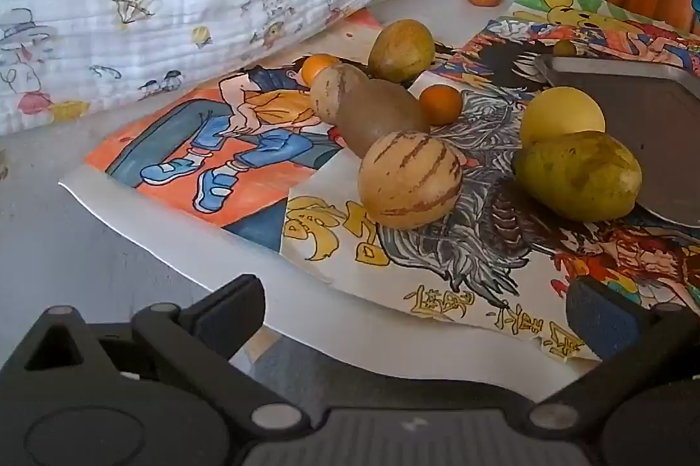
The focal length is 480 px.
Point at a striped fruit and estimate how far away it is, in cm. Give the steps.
Location: (409, 174)
Endpoints: (359, 176), (460, 184)
Size in the image = sqrt((460 - 359)^2 + (184 - 176)^2) = 101 px
Actual size: about 5.1 cm
Depth = focal length * actual size / size in the image = 480 * 5.1 / 101 = 24.2 cm
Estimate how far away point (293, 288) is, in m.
0.207
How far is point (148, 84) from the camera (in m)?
0.296
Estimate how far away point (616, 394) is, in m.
0.063
